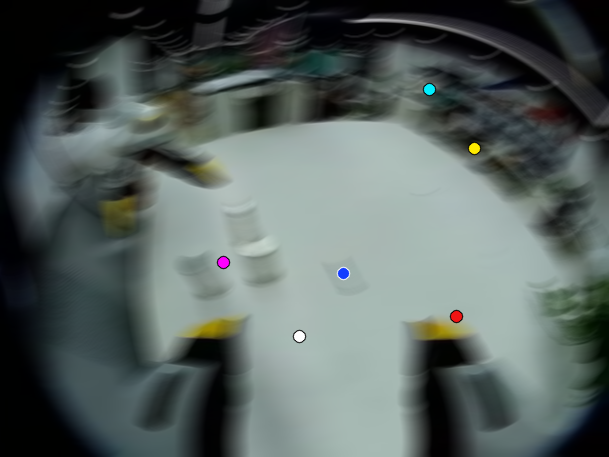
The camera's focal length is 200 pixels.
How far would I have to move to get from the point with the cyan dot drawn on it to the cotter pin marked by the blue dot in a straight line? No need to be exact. 4533 millimetres.
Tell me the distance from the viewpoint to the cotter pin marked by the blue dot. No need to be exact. 263 millimetres.
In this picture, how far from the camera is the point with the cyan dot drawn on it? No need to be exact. 2847 millimetres.
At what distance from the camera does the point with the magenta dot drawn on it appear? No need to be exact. 253 millimetres.
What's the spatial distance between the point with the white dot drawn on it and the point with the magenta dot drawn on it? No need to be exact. 140 millimetres.
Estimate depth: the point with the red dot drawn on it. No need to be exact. 228 millimetres.
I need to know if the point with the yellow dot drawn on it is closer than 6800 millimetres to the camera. Yes.
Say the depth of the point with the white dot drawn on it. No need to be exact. 202 millimetres.
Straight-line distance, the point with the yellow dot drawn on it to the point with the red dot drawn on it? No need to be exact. 5168 millimetres.
